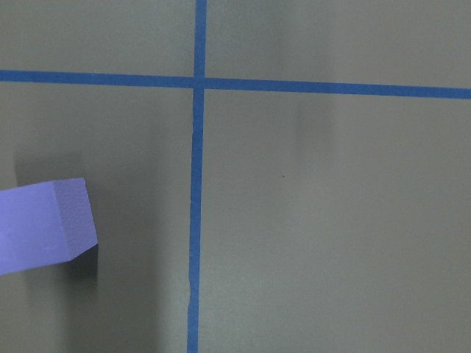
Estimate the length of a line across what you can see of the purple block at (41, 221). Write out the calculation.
Real size ≈ 6.1 cm
Edges: (34, 183), (50, 265)
Size in pixels = √((50 − 34)² + (265 − 183)²) = 84 px
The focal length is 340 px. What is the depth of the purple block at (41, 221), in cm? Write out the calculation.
Distance = focal length × real size / size in pixels = 340 × 6.1 / 84 = 24.7 cm
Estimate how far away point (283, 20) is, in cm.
31.6
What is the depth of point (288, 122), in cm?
31.9
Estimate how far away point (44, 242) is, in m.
0.249
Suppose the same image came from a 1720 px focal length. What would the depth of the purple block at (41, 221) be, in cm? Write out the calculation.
Distance = focal length × real size / size in pixels = 1720 × 6.1 / 84 = 124.9 cm
